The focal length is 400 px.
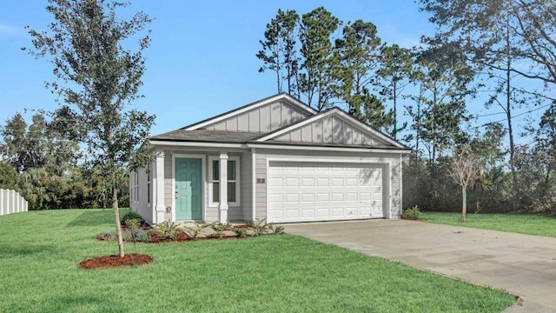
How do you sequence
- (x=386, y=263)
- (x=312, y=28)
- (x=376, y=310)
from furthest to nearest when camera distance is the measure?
1. (x=312, y=28)
2. (x=386, y=263)
3. (x=376, y=310)

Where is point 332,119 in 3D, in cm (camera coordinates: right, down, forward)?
(199, -136, 1462)

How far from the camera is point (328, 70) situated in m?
25.1

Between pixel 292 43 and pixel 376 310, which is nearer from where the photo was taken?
pixel 376 310

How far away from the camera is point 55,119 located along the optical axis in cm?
664

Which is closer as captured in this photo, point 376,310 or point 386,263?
point 376,310

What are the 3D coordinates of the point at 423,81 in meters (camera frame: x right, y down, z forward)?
(8.82, -4.55, 24.12)

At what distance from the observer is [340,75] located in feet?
80.8

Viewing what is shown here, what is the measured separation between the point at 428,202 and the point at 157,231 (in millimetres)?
15242

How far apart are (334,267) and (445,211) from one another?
1523cm

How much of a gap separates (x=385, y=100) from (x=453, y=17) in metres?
6.94

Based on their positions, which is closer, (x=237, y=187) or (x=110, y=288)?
(x=110, y=288)

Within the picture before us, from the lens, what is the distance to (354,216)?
1450 centimetres

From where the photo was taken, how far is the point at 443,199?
20094mm

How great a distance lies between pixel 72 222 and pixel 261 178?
26.0 feet

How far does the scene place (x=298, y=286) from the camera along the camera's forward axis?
5.41 meters

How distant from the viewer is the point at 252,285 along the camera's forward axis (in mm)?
5457

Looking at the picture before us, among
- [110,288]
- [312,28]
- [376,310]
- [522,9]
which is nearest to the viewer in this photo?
[376,310]

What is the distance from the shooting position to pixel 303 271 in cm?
627

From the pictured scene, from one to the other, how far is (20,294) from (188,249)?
355 centimetres

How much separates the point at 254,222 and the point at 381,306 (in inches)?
315

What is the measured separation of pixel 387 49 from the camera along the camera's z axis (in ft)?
84.9

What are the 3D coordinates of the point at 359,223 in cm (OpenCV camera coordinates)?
(273, 226, 1339)
